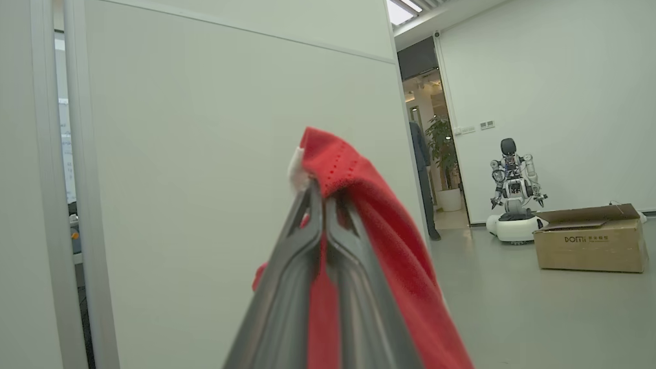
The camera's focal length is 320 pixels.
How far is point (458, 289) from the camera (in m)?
2.268
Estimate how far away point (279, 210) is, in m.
0.793
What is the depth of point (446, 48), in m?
3.860
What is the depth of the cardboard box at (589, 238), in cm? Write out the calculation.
Physical size: about 43.8 cm
Endpoints: (588, 208), (592, 270)
Size in the image = sqrt((592 - 588)^2 + (270 - 208)^2) = 62 px
Depth = focal length * physical size / size in the image = 320 * 43.8 / 62 = 226.1 cm
